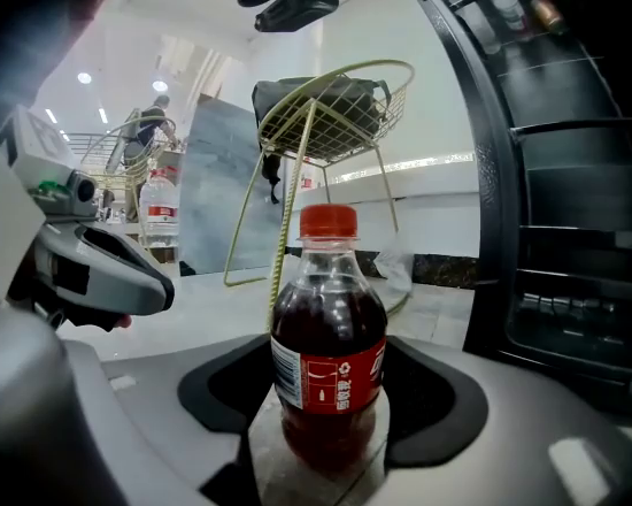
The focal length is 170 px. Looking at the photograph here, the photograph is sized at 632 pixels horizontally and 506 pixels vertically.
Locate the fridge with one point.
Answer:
[586, 192]

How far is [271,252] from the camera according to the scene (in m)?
0.89

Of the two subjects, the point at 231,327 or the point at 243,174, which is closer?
the point at 231,327

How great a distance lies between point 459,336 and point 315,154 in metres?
0.61

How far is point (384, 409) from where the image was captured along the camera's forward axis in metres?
0.12

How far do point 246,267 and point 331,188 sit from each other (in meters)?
0.53

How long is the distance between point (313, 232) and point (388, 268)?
0.38 meters

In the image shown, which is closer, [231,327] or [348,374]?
[348,374]

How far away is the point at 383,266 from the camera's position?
0.40 meters

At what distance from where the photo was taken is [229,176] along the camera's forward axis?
70.9cm

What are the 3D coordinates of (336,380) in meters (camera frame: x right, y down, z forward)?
(0.007, 0.050, 0.059)

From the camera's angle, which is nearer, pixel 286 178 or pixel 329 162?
pixel 329 162

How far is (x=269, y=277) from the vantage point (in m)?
0.62

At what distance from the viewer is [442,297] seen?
1.238ft

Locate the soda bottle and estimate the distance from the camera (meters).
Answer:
(326, 354), 0.059 meters

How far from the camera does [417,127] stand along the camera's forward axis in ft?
2.15

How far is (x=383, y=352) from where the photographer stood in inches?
2.77

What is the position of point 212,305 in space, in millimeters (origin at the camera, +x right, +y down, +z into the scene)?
(-238, 118, 362)

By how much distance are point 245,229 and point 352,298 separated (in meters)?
0.81
